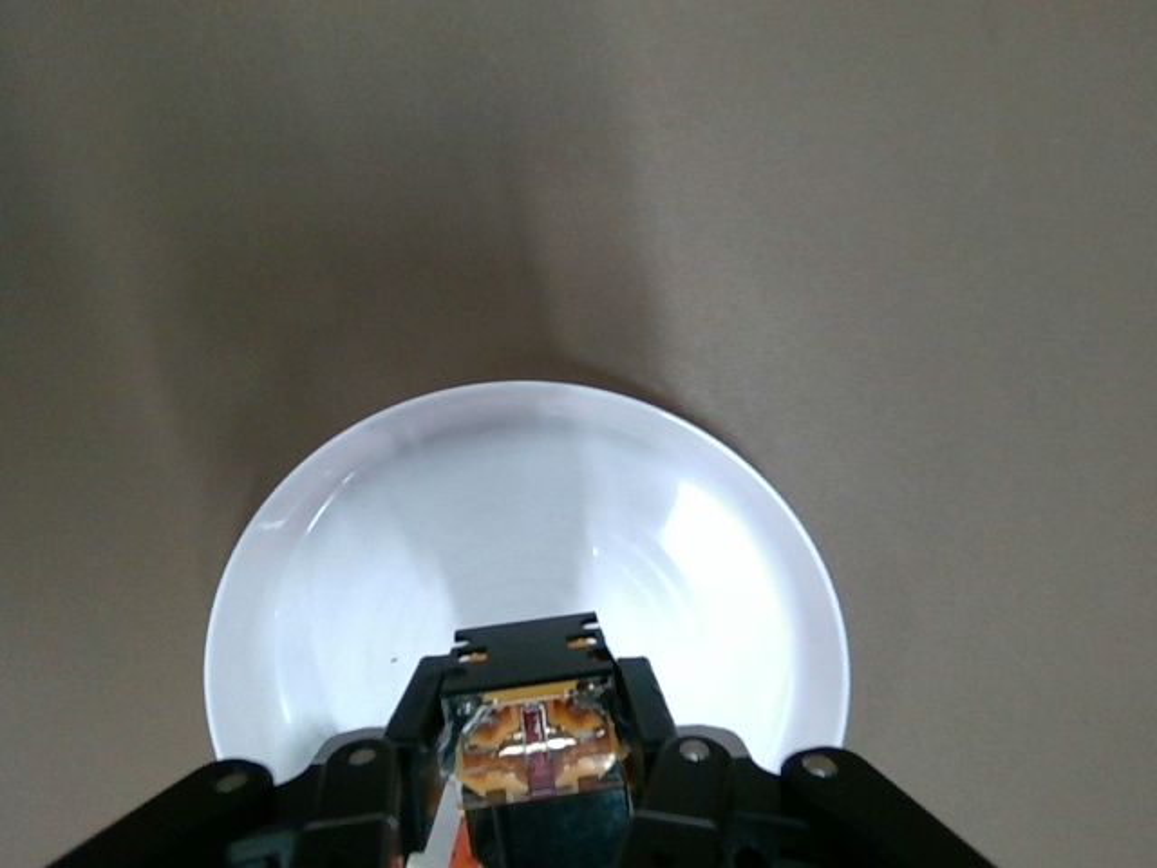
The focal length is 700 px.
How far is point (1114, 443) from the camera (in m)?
0.209
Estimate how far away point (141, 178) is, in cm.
19.2
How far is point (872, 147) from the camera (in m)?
0.193
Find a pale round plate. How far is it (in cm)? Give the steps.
Pixel: (483, 505)
Opposite edges: (221, 585), (824, 571)
Apparent span = sqrt((824 - 221)^2 + (585 - 571)^2) = 603 px
True span: about 17.1 cm
Depth = focal length * true span / apparent span = 700 * 17.1 / 603 = 19.9 cm
